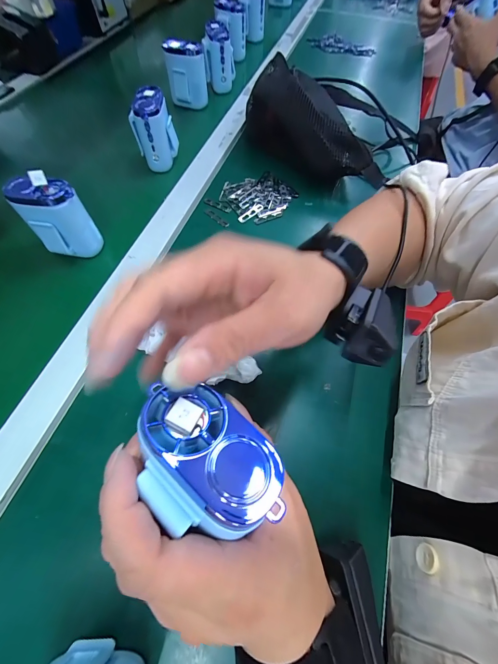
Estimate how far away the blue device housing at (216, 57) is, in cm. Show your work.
Endpoints: (214, 20), (223, 94)
True size ≈ 14.4 cm
Apparent size = √((223 − 214)² + (94 − 20)²) = 75 px
Focal length ≈ 270 px
Depth = focal length × true size ÷ apparent size = 270 × 14.4 ÷ 75 = 51.8 cm
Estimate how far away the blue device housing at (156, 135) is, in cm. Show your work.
Endpoints: (139, 88), (168, 171)
True size ≈ 12.9 cm
Apparent size = √((168 − 139)² + (171 − 88)²) = 88 px
Depth = focal length × true size ÷ apparent size = 270 × 12.9 ÷ 88 = 39.6 cm
